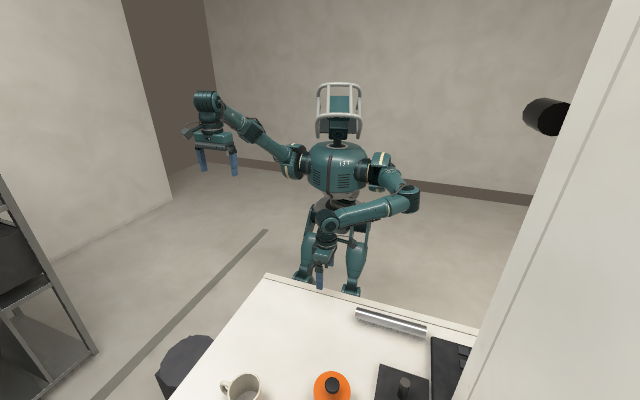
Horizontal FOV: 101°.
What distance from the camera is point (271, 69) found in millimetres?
4133

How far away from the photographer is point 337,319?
2.926ft

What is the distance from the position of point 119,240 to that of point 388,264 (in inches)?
101.59

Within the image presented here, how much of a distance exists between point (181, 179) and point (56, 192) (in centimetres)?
179.5

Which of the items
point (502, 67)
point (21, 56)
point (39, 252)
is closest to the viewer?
point (39, 252)

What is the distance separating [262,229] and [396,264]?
1.382 metres

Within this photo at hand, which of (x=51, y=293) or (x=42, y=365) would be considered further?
(x=51, y=293)

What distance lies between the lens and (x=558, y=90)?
3.107 metres

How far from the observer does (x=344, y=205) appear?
1427 millimetres

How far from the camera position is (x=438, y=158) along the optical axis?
12.659 ft

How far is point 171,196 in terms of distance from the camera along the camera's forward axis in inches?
133.30

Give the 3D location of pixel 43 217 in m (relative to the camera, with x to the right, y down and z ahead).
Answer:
(-2.284, 0.145, 2.206)

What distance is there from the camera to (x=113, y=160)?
2656 millimetres

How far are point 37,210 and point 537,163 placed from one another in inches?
209.29

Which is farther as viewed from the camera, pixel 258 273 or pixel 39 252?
pixel 258 273

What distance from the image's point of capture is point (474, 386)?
1.355ft

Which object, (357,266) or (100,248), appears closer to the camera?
(357,266)

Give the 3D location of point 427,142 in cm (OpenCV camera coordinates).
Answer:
(153.7, -82.2, 381.8)

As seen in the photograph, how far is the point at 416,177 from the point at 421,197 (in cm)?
62.6

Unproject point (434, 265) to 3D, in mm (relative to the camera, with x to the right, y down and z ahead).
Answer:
(996, 570, 2324)

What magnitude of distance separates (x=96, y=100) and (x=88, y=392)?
2.329 meters

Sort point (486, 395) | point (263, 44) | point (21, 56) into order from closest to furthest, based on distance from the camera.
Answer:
point (486, 395)
point (21, 56)
point (263, 44)

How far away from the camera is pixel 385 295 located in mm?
2012
